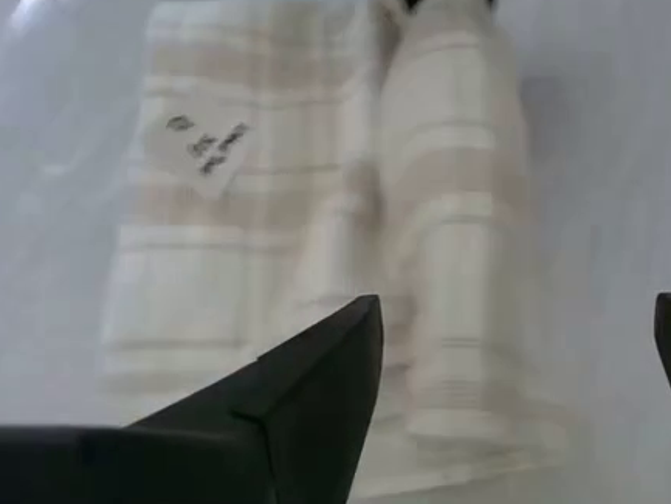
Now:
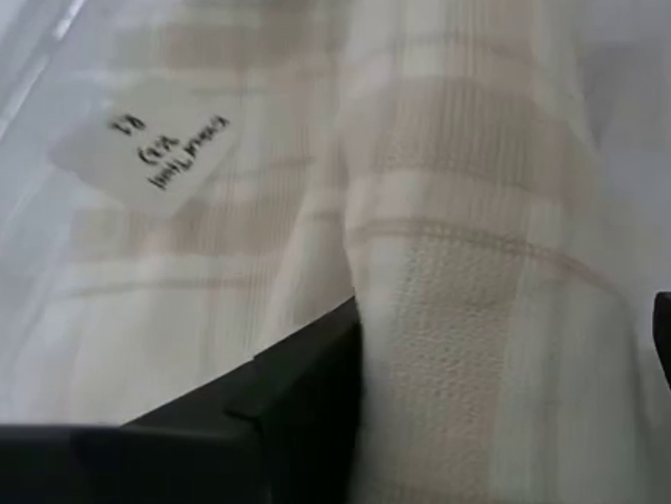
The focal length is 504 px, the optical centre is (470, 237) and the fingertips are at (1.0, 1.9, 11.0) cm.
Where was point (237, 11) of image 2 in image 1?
[252, 40]
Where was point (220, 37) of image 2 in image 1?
[239, 59]
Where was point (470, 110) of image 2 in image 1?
[496, 169]
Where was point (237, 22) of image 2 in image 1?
[252, 49]
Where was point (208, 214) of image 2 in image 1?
[238, 198]
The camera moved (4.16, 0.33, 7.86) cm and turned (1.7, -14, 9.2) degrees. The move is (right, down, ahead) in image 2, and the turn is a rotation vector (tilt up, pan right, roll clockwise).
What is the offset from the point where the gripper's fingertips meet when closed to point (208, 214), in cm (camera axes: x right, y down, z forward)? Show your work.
Match in image 1: (238, 198)
Lens distortion: small
Corrected for the turn = (238, 198) rotated by (-1.7, 14, -9.2) degrees = (373, 241)
Parallax in x = 373 - 208 = 165 px
Pixels from centre = 373 - 470 = -97 px
Depth = (focal length * move right - pixels from centre * move ahead) / parallax = (504 * 4.16 - (-97) * 7.86) / 165 = (2096.64 - (-762.42)) / 165 = 2859.06 / 165 = 17.3 cm
Right of the camera = (x - centre x) * depth / focal length = (208 - 470) * 17.3 / 504 = -9.0 cm
Down from the camera = (y - centre y) * depth / focal length = (214 - 237) * 17.3 / 504 = -0.8 cm
Offset = (right, down, depth) - fingertips = (-9.0, -0.8, 17.3) - (1.0, 1.9, 11.0) = (-10.0, -2.7, 6.3) cm
Between the fingers? no
